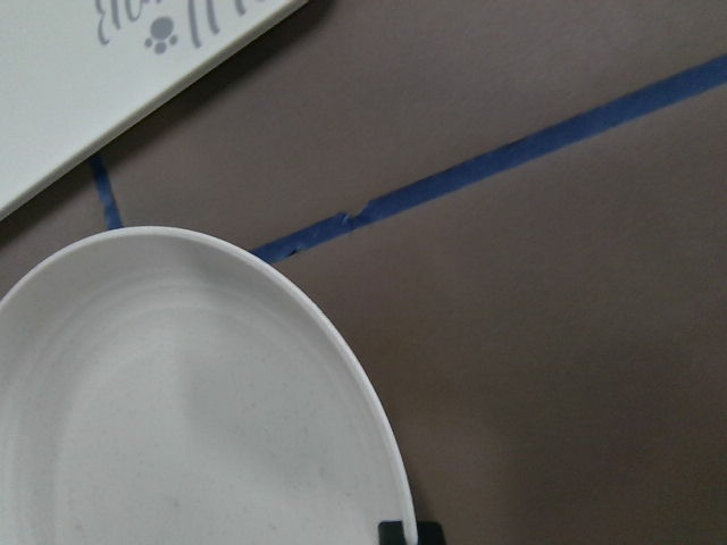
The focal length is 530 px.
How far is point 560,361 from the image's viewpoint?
0.672 feet

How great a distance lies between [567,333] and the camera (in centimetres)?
20.4

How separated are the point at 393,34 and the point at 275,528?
0.209m

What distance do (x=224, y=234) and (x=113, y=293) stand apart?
60 millimetres

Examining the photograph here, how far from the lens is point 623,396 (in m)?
0.197

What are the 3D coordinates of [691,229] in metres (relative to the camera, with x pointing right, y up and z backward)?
(0.118, 0.015, -0.190)

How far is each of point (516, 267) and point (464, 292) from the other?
2.3 cm

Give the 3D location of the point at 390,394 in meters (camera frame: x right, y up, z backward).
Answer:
(0.011, -0.054, -0.229)

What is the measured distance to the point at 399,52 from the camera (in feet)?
0.749

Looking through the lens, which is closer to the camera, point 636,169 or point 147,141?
point 636,169

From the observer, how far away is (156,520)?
0.723 ft

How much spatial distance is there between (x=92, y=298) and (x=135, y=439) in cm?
6.4

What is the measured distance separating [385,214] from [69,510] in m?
0.193

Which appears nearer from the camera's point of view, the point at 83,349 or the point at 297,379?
the point at 297,379

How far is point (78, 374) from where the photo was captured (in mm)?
232

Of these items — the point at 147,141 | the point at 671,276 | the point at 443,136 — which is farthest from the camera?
the point at 147,141

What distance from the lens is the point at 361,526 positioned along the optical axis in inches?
7.33

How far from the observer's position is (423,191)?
22.4cm

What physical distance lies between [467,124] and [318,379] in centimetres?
12.0

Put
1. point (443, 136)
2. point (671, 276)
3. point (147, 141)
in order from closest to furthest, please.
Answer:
point (671, 276)
point (443, 136)
point (147, 141)

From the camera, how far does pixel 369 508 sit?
0.607 ft

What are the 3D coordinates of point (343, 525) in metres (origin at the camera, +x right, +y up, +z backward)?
(-0.008, -0.092, -0.190)

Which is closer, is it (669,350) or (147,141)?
(669,350)
